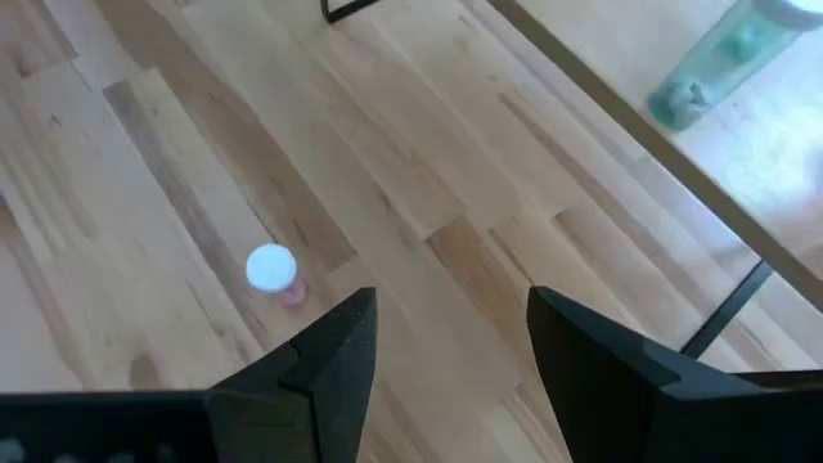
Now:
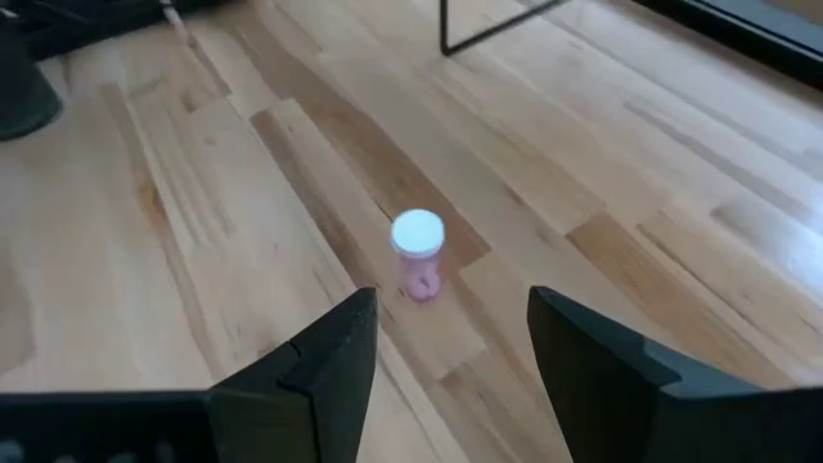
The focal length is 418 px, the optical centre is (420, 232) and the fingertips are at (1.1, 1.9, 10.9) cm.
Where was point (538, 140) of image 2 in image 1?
[413, 135]
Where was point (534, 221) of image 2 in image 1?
[399, 225]
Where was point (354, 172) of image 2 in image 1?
[225, 167]
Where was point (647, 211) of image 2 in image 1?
[501, 216]
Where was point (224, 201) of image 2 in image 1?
[78, 195]
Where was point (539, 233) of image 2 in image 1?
[402, 237]
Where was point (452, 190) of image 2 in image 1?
[324, 190]
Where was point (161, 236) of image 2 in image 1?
[8, 237]
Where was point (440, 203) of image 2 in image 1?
[312, 205]
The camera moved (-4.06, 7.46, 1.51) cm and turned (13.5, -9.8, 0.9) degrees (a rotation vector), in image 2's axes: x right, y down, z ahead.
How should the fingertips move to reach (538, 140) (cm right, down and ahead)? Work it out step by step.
Same point in image 1: (413, 135)
Lens distortion: small
With the camera's turn undone = (413, 135) rotated by (-13.5, 9.8, -0.9) degrees = (484, 234)
Parallax in y = 234 - 140 = 94 px
Pixels from centre = 234 - 232 = 2 px
Depth = (focal length * move down - pixels from centre * move ahead) / parallax = (418 * 7.46 - 2 * 1.51) / 94 = (3118.28 - 3.02) / 94 = 3115.26 / 94 = 33.1 cm
Right of the camera = (x - centre x) * depth / focal length = (538 - 420) * 33.1 / 418 = 9.3 cm
Down from the camera = (y - centre y) * depth / focal length = (140 - 232) * 33.1 / 418 = -7.3 cm
From the fingertips = (right, down, depth) - fingertips = (9.3, -7.3, 33.1) - (1.1, 1.9, 10.9) = (8.2, -9.2, 22.2) cm
Would the fingertips close on that exact spot? no
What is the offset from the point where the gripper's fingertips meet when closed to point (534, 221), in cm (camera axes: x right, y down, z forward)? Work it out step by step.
Same point in image 1: (399, 225)
Lens distortion: small
With the camera's turn undone = (399, 225) rotated by (-13.5, 9.8, -0.9) degrees = (472, 325)
Parallax in y = 325 - 221 = 104 px
Pixels from centre = 325 - 232 = 93 px
Depth = (focal length * move down - pixels from centre * move ahead) / parallax = (418 * 7.46 - 93 * 1.51) / 104 = (3118.28 - 140.43) / 104 = 2977.85 / 104 = 28.6 cm
Right of the camera = (x - centre x) * depth / focal length = (534 - 420) * 28.6 / 418 = 7.8 cm
Down from the camera = (y - centre y) * depth / focal length = (221 - 232) * 28.6 / 418 = -0.8 cm
From the fingertips = (right, down, depth) - fingertips = (7.8, -0.8, 28.6) - (1.1, 1.9, 10.9) = (6.7, -2.7, 17.7) cm
Would the fingertips close on that exact spot? no
